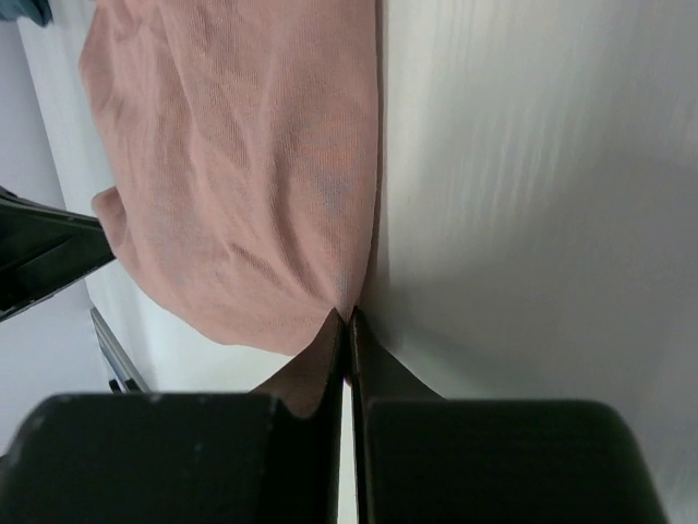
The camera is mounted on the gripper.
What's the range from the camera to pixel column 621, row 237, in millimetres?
87
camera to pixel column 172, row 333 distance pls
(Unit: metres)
0.349
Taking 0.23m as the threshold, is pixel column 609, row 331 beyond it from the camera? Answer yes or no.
No.
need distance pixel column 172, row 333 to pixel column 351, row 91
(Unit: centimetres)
29.0
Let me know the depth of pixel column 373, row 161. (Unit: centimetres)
12.6
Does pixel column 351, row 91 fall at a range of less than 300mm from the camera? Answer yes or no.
Yes.
